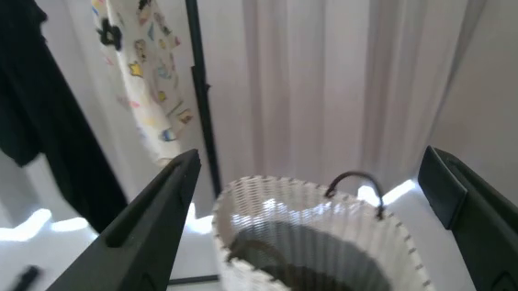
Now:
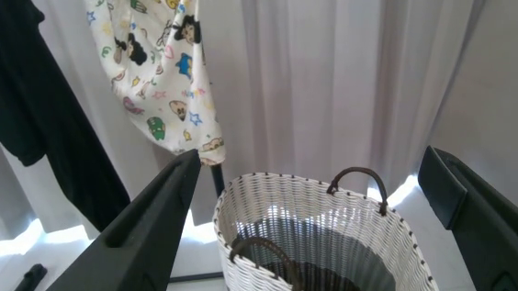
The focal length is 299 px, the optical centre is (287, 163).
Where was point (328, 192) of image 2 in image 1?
[326, 196]
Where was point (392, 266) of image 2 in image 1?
[389, 271]
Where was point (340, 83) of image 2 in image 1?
[339, 88]
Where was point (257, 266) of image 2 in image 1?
[255, 269]
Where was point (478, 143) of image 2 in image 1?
[476, 148]
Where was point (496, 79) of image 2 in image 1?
[493, 85]
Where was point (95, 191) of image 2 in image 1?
[93, 192]
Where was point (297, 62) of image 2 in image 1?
[296, 66]
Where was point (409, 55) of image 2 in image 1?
[407, 60]
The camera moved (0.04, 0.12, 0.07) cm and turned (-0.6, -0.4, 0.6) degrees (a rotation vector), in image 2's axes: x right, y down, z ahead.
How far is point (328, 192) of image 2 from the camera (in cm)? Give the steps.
Match in image 1: (326, 196)
Lens distortion: small
With the camera's turn undone = (326, 196) rotated by (0.6, 0.4, -0.6) degrees = (328, 192)
Shift in x = 328 - 328 = 0 px, too small to triangulate
Depth by eye ~ 70.8 cm
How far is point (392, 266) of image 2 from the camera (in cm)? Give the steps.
Match in image 1: (389, 271)
Lens distortion: small
With the camera's turn undone = (389, 271) rotated by (0.6, 0.4, -0.6) degrees = (392, 267)
Shift in y = 267 - 266 = 1 px, too small to triangulate
Depth by eye ~ 62.5 cm
